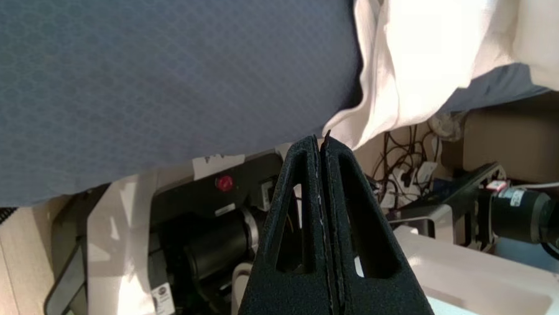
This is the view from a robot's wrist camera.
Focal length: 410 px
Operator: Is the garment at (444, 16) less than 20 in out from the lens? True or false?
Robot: true
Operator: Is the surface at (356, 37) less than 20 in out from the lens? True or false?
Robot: true
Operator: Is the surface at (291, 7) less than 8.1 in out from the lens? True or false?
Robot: false
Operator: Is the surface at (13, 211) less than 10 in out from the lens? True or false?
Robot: false
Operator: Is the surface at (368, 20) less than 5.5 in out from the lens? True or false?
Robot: false
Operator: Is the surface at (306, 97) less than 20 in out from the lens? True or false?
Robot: true
